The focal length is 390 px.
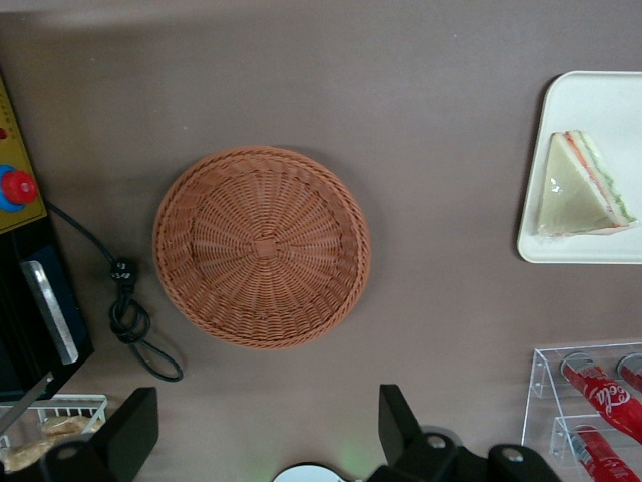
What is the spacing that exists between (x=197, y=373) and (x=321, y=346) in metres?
0.22

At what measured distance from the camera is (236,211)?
55.2 cm

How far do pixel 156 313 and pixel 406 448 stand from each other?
0.59 m

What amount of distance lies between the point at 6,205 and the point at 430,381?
66.4 cm

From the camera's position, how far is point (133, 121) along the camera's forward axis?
0.52 metres

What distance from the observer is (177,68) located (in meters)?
0.50

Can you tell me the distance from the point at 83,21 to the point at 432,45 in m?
0.44

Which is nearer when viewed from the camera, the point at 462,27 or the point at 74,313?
the point at 462,27

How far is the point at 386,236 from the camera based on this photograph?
1.896ft

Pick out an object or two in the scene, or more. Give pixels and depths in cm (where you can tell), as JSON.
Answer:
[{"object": "coiled black cable", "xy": [127, 322]}, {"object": "sandwich", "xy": [584, 184], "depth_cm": 50.6}, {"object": "basket", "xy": [261, 246], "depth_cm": 56.9}]

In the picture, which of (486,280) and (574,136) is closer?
(574,136)

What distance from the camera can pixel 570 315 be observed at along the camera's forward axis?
2.060 ft

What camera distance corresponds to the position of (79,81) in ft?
1.65

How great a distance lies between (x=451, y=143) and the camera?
535mm

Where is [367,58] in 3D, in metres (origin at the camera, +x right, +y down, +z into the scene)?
(0.057, -0.240, 0.498)

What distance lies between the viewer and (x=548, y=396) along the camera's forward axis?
2.227 ft

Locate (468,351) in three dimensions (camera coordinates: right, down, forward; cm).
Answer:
(24.3, 17.7, 64.8)

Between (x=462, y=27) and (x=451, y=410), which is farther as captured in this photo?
(x=451, y=410)
